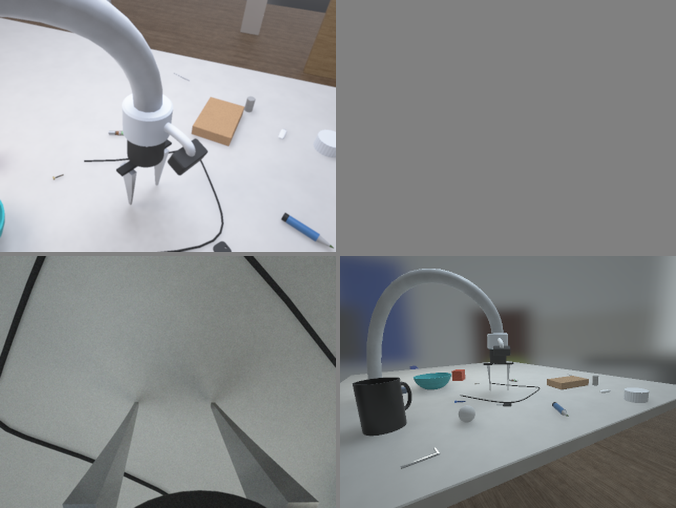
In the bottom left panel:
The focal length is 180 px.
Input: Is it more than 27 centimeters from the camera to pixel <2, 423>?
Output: No
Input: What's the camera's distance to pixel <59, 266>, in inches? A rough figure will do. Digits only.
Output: 5
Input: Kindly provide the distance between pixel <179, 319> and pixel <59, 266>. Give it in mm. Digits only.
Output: 88
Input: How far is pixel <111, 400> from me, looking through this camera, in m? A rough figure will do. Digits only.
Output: 0.16
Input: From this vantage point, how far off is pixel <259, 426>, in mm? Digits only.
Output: 173
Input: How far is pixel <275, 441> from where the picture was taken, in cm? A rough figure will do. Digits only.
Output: 18
